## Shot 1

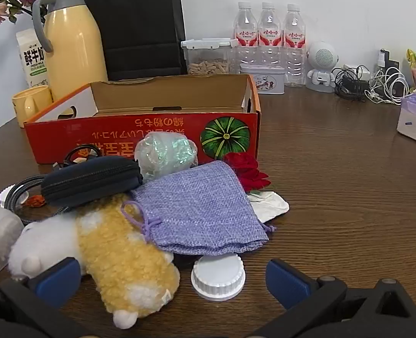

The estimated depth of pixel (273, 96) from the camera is 64.7 cm.
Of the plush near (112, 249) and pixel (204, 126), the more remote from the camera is pixel (204, 126).
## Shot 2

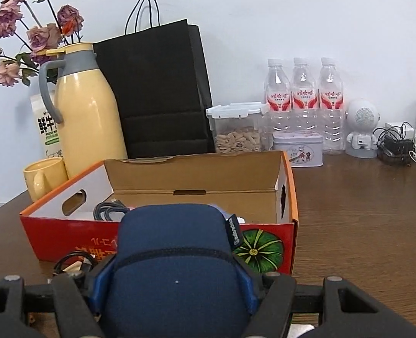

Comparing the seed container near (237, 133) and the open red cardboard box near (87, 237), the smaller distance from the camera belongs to the open red cardboard box.
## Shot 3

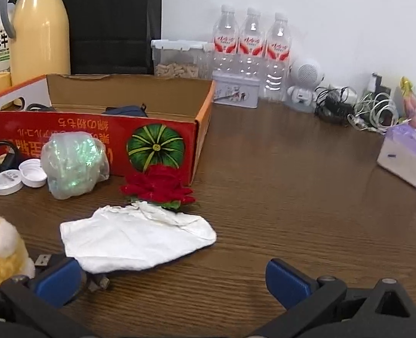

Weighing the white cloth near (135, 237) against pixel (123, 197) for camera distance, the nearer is the white cloth near (135, 237).
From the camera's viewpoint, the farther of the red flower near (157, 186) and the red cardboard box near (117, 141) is the red cardboard box.
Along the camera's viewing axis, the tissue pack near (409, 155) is 37.9 cm out.
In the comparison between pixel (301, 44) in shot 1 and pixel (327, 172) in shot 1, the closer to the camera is pixel (327, 172) in shot 1.
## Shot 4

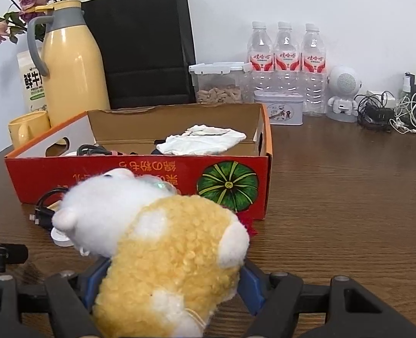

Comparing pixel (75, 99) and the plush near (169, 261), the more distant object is pixel (75, 99).
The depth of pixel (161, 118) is 49.4 cm.
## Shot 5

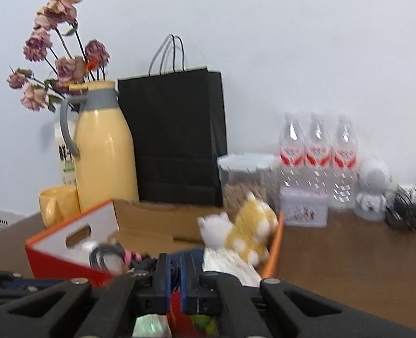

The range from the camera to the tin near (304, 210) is 56.1 cm.
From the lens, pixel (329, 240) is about 49.4 cm away.
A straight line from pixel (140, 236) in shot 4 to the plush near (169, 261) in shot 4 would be 1.8 cm long.
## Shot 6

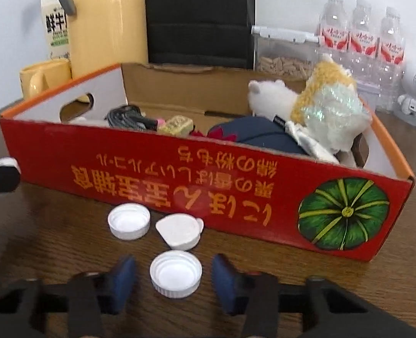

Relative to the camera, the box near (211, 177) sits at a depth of 17.5 cm.
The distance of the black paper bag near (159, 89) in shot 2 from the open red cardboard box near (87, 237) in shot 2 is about 41.3 cm.
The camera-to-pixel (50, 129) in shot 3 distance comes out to 27.6 cm.
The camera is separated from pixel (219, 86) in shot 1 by 53.2 cm.
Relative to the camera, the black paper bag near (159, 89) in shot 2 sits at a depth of 61.2 cm.
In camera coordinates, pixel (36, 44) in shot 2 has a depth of 51.6 cm.
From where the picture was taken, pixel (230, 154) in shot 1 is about 29.5 cm away.
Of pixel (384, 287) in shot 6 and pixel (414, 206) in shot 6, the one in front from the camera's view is pixel (384, 287) in shot 6.
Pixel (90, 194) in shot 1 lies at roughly 18.2 cm from the camera.
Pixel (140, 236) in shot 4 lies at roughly 10.9 cm from the camera.
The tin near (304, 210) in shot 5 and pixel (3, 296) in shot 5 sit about 54.3 cm from each other.
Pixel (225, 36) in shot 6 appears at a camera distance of 48.0 cm.
